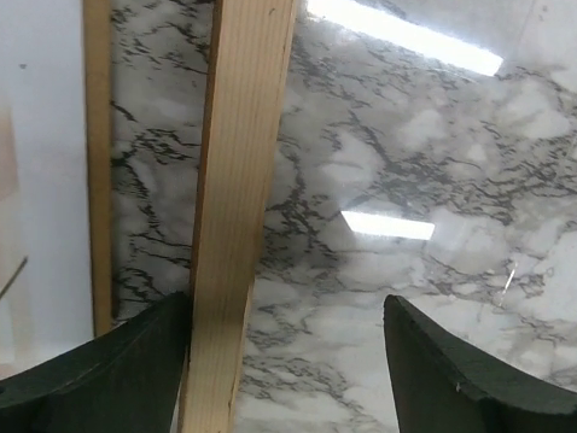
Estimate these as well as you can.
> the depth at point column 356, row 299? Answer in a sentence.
Relative to the camera, point column 356, row 299 sits at a depth of 168mm.
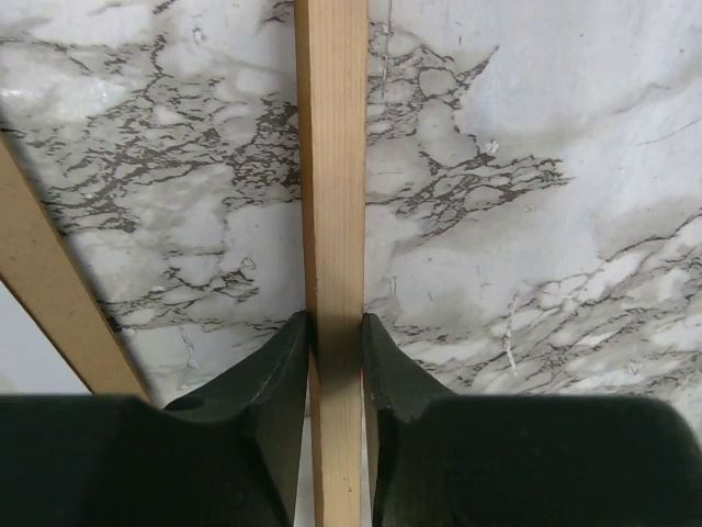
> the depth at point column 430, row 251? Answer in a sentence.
Relative to the camera, point column 430, row 251 sits at a depth of 157mm.
